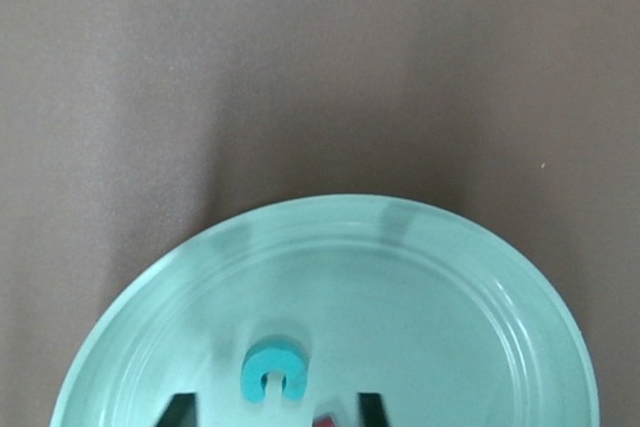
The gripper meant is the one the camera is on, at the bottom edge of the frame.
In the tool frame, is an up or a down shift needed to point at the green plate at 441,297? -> up
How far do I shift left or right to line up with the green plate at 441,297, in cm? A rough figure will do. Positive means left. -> -6
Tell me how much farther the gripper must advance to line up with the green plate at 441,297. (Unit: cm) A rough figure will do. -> 3
